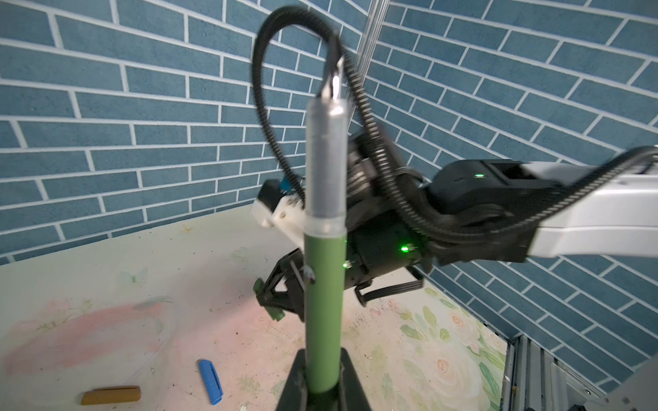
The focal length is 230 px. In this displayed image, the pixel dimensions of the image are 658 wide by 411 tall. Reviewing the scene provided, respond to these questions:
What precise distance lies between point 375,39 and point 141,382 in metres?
0.865

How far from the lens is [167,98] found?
410 millimetres

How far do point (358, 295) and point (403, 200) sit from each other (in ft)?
0.328

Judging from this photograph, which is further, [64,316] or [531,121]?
[531,121]

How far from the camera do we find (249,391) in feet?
1.031

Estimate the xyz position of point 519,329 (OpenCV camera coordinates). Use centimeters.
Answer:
(50.4, 30.8, 60.8)

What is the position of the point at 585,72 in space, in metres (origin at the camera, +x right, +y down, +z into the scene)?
(0.473, -0.227, 0.471)

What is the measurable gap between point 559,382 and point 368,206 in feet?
2.350

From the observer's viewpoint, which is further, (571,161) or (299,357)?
(571,161)

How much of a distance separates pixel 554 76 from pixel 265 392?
75.0 cm

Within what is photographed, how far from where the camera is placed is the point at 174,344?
33.0 cm

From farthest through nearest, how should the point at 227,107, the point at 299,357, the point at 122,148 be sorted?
the point at 227,107 > the point at 122,148 > the point at 299,357

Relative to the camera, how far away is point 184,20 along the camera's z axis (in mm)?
380

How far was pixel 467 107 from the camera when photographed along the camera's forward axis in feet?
1.950

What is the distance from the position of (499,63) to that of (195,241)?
0.762m

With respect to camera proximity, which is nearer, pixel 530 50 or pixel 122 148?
pixel 122 148

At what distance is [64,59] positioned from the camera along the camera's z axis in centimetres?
30.6

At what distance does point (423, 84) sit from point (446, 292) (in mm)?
566

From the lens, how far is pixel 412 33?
2.103 ft

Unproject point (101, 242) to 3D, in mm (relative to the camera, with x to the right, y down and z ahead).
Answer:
(-439, 66, 423)

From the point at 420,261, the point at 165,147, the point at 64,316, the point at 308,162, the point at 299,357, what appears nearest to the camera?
the point at 308,162

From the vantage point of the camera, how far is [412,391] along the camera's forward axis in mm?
392

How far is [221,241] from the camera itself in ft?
1.711
